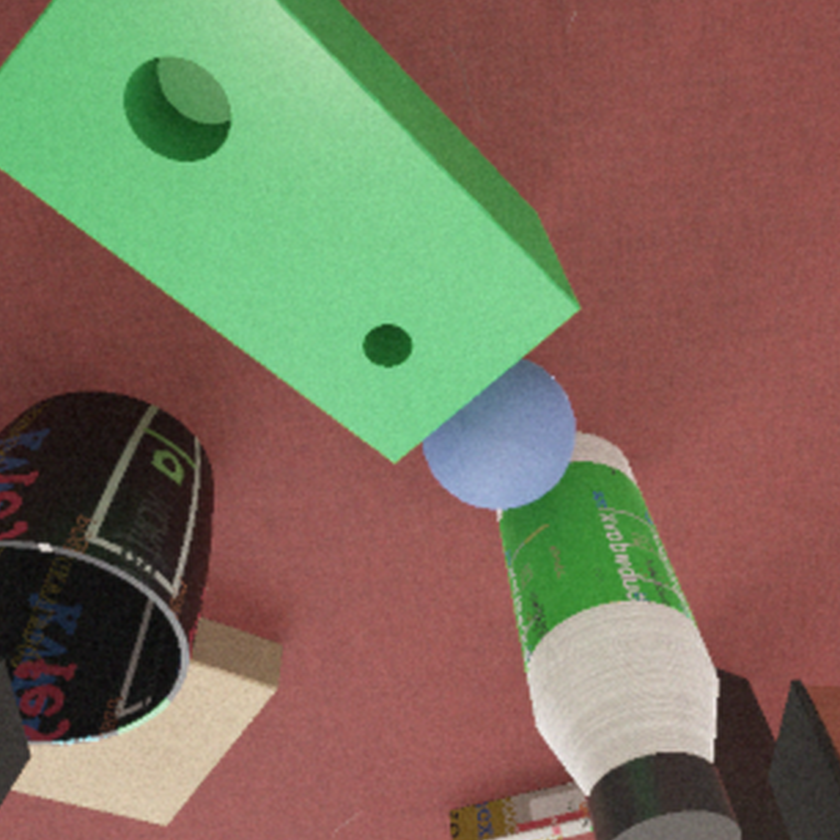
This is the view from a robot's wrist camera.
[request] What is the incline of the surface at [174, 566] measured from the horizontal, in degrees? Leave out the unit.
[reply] 89
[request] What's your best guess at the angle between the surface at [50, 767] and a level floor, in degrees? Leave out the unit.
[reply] 0
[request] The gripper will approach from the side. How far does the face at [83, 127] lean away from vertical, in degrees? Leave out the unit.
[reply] 90
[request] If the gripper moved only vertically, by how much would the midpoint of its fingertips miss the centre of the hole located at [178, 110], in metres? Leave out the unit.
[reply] 0.064
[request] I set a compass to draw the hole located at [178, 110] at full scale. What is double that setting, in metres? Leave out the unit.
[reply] 0.018
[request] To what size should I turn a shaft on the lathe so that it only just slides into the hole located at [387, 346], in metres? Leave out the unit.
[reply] 0.010
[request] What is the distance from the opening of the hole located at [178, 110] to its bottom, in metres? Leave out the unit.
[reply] 0.026
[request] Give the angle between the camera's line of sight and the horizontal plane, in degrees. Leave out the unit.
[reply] 55
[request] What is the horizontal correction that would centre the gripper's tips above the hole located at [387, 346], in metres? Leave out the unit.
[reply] 0.007
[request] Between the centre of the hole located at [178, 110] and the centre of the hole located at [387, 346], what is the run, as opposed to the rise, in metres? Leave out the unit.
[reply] 0.058
